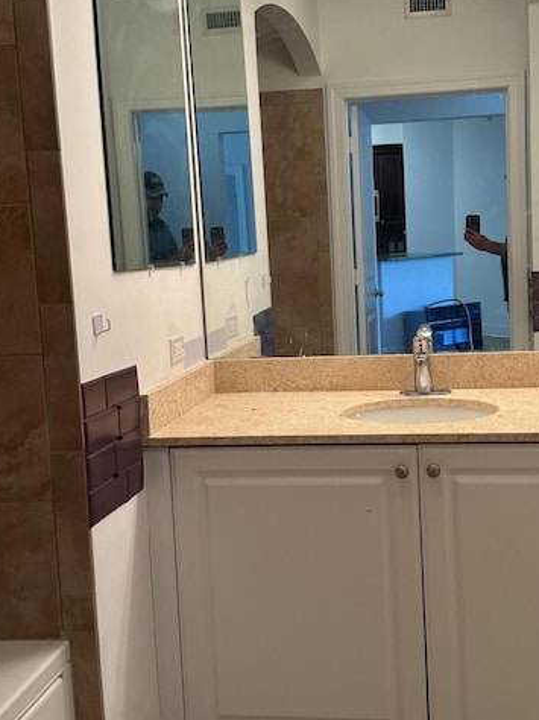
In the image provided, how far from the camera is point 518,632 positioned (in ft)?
7.07

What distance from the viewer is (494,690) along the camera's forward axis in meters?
2.18

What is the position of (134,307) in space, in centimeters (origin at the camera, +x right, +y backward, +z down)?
(-31, -224, -12)

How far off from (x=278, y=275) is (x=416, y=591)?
1024 mm

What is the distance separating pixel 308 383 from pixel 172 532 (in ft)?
2.19

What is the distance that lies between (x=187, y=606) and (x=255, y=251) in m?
1.02

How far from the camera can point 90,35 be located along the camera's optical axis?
204 cm

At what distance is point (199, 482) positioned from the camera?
2280mm

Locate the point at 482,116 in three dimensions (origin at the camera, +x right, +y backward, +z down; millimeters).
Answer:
(585, -2569, -672)

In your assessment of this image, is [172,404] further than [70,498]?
Yes

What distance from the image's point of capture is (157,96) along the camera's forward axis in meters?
2.43

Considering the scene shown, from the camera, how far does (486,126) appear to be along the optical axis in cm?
257

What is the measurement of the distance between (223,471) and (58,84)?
94 centimetres

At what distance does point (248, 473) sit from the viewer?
2.25m

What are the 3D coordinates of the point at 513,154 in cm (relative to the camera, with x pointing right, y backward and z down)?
(67, -257, -57)

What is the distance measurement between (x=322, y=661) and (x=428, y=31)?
1.67 meters

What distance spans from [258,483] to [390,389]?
0.63m

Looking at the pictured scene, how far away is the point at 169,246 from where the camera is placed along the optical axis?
246cm

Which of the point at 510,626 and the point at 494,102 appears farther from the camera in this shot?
the point at 494,102

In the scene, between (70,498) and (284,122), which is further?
(284,122)

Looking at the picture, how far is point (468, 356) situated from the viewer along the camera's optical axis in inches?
104
